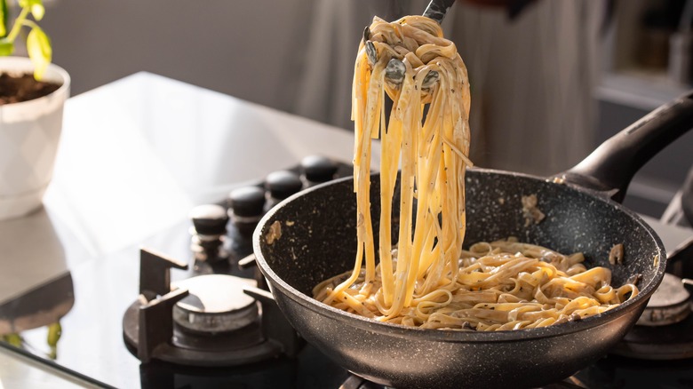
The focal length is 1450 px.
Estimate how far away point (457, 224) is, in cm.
101.5
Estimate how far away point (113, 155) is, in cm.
139.2
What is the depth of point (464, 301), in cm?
99.7
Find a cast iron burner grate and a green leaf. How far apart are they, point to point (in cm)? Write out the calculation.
Cast iron burner grate: at (203, 320), depth ≈ 104.9 cm
Green leaf: at (39, 51), depth ≈ 121.8 cm
Offset in the image plane ≈ 26.1 cm
Depth offset = 121.8 − 104.9 = 16.9 cm
Distance = √(offset in the image plane² + depth offset²) = √(26.1² + 16.9²) = 31.1 cm
